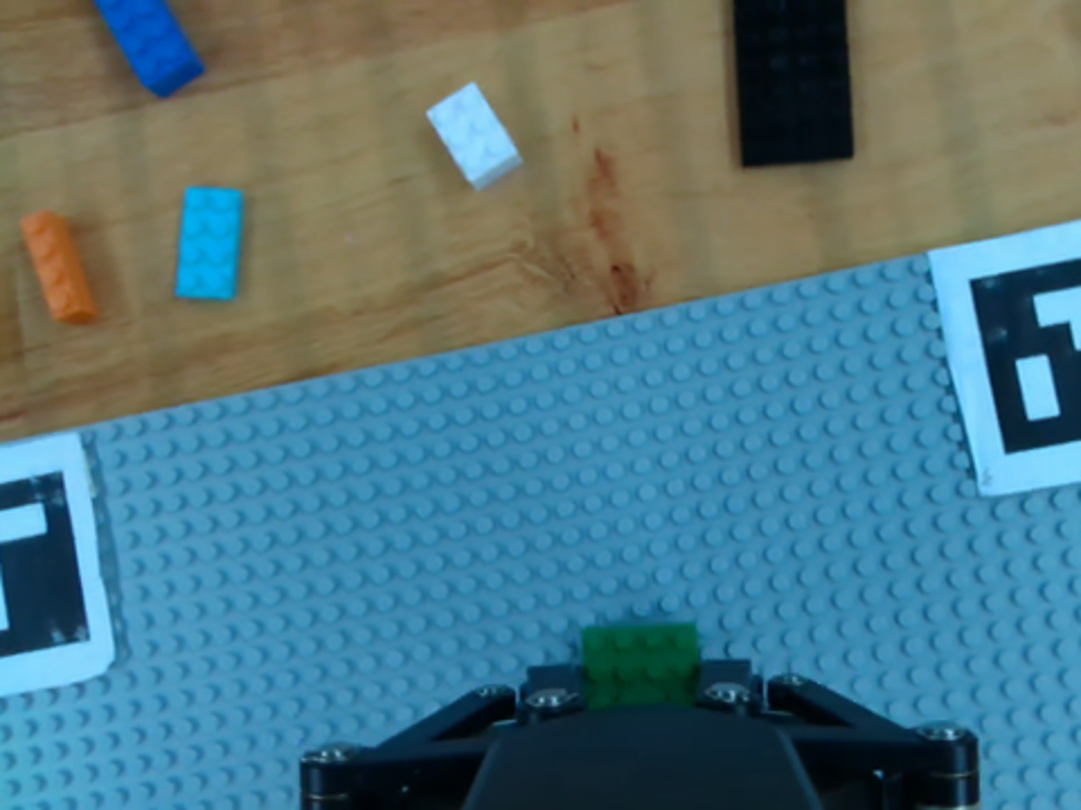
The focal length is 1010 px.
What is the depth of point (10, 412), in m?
0.30
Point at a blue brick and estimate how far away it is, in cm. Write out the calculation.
Location: (210, 250)
Edges: (206, 297), (213, 189)
Size in pixels = sqrt((213 - 206)^2 + (297 - 189)^2) = 108 px
Physical size ≈ 3.1 cm
Distance = focal length * physical size / size in pixels = 1010 * 3.1 / 108 = 29.0 cm
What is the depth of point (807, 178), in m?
0.29
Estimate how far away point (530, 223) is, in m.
0.29
